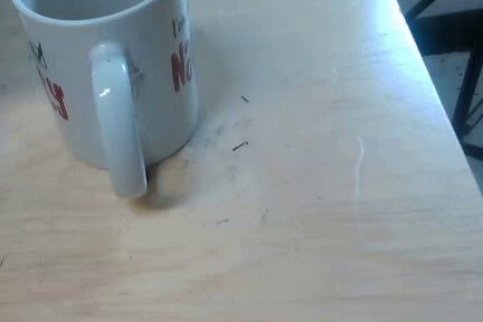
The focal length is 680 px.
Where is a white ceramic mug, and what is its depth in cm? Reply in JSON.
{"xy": [110, 39], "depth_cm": 30.0}
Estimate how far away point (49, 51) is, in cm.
31.4
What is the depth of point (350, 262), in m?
0.316
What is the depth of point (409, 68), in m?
0.383
